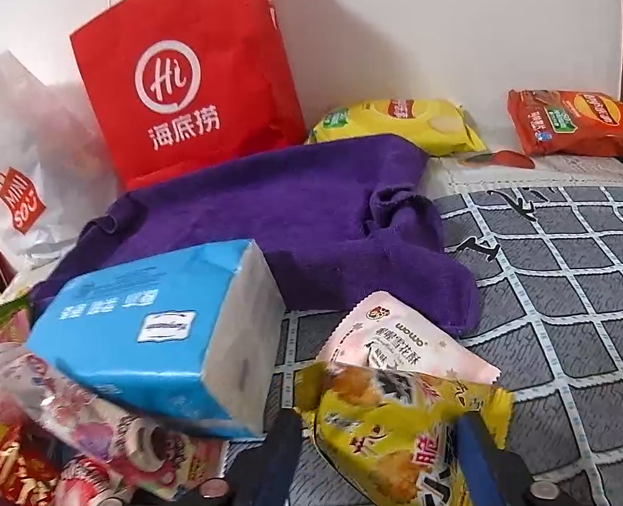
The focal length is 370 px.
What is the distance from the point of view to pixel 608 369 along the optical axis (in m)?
0.124

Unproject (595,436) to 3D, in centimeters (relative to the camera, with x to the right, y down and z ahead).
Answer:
(11.3, 7.0, 10.1)

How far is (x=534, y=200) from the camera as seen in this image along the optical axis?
0.807 feet

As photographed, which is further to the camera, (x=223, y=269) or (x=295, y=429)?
(x=223, y=269)

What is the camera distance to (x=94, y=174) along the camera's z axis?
42.9cm

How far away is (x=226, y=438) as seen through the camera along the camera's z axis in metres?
0.153

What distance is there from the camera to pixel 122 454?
0.392 ft

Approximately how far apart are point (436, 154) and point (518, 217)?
0.149 m

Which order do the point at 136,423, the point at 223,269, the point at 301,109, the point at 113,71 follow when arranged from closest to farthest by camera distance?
1. the point at 136,423
2. the point at 223,269
3. the point at 113,71
4. the point at 301,109

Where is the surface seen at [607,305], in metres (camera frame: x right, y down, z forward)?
(0.161, 0.022, 0.154)

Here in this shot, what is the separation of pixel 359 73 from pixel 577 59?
298 millimetres

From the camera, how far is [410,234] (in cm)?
19.4

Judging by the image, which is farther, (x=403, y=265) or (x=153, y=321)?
(x=403, y=265)

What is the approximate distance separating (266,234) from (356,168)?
0.110 meters

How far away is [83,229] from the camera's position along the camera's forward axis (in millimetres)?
365

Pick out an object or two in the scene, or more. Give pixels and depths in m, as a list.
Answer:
- checked bedspread (581,289): 0.169 m
- pale pink packet (403,336): 0.159 m
- yellow snack packet (403,444): 0.089 m
- purple towel (283,204): 0.334 m

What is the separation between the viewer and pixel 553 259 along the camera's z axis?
194mm

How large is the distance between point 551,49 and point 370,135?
0.292 m
